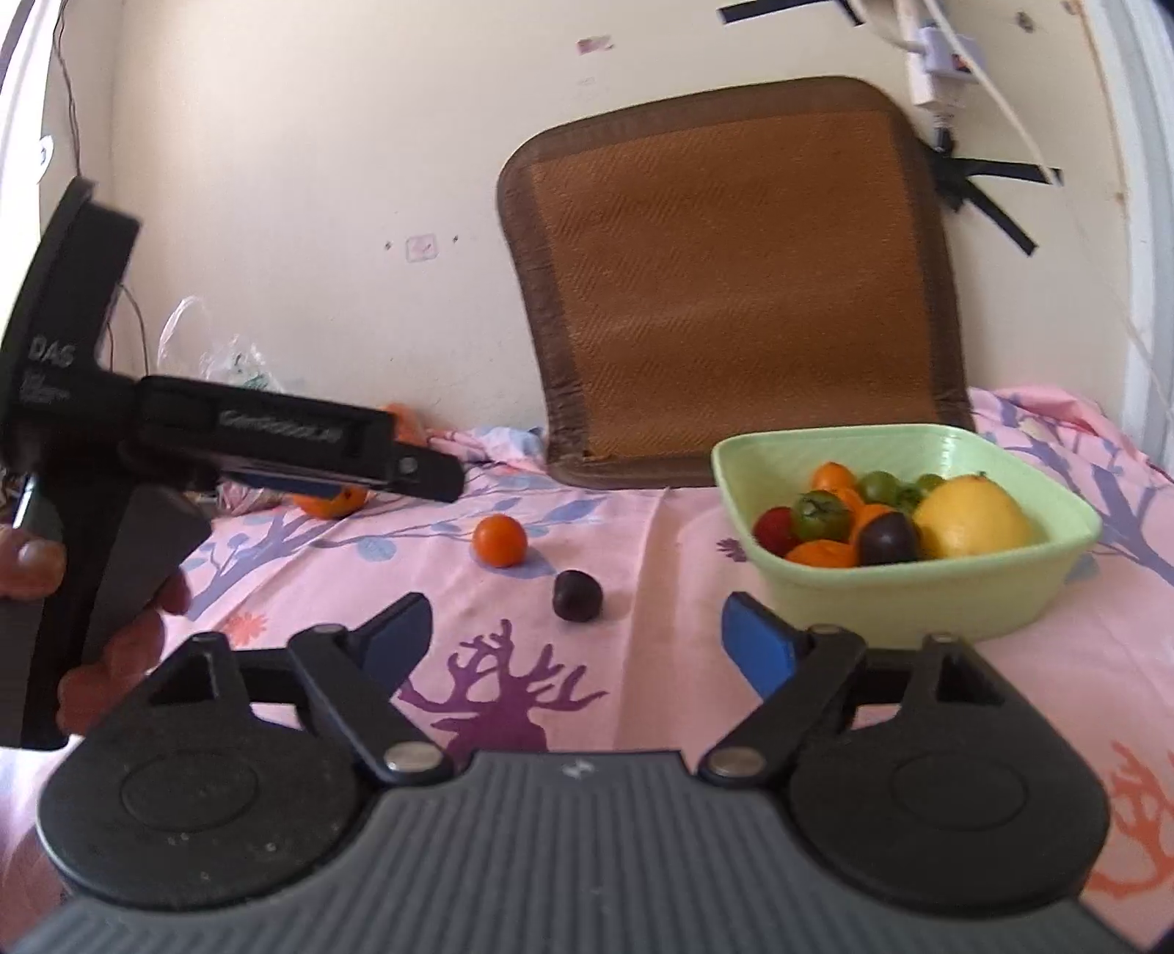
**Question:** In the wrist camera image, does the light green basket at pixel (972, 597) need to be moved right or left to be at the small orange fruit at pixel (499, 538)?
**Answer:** Left.

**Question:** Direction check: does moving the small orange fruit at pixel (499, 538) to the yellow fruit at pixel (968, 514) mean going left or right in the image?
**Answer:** Right.

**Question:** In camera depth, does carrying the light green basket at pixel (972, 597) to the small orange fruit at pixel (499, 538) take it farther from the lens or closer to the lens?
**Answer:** Farther.

